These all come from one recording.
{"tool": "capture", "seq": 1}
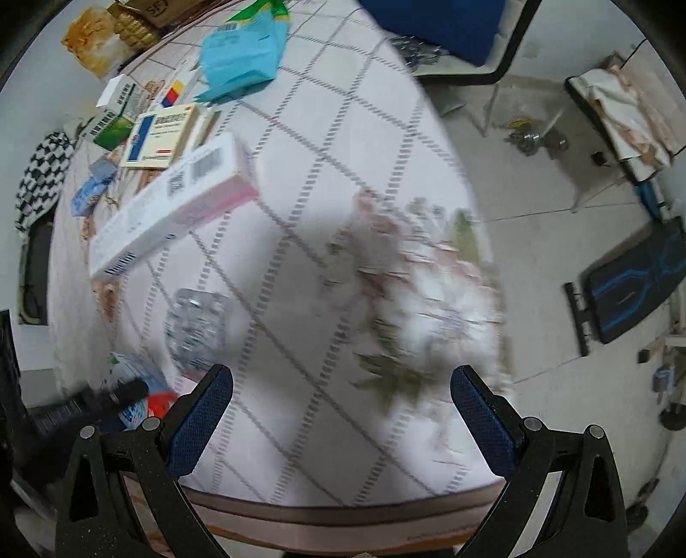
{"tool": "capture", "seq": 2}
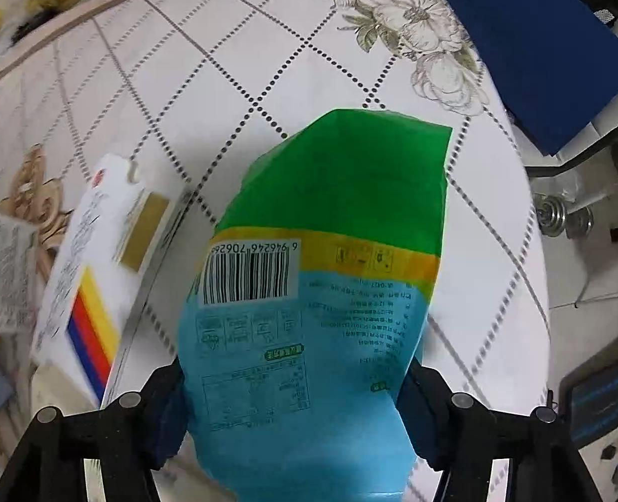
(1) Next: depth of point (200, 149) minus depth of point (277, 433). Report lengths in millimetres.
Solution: Around 59 millimeters.
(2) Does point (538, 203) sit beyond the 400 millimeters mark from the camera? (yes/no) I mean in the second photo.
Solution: Yes.
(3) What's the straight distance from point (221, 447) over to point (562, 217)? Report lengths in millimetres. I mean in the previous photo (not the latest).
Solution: Around 1233 millimeters.
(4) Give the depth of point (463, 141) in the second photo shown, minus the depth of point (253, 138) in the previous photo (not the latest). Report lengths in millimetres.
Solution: -44 millimeters.
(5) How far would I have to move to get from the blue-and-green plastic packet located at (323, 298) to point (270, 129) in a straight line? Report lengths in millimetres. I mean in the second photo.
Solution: Around 94 millimeters.
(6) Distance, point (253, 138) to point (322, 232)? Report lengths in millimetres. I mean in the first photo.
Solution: Around 108 millimeters.
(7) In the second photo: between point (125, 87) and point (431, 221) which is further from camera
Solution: Point (125, 87).
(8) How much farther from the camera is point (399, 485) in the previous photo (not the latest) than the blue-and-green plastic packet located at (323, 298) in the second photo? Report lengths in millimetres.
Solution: 54 millimeters.
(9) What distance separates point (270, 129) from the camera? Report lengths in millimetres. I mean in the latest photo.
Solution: Around 144 millimeters.
